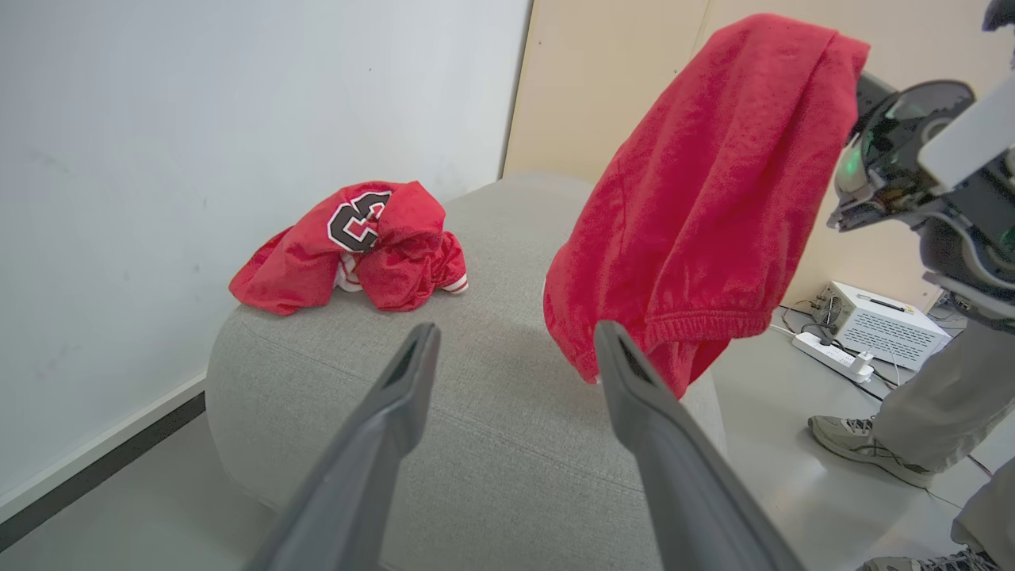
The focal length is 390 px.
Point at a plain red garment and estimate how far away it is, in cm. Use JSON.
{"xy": [713, 182], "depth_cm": 19.6}
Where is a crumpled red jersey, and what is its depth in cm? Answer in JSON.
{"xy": [357, 246], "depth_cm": 36.6}
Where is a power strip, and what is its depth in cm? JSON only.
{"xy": [833, 357], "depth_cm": 115.7}
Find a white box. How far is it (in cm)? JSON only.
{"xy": [879, 320], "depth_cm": 120.0}
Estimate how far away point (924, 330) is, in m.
1.165
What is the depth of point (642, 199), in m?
0.229
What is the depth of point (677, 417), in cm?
7.2
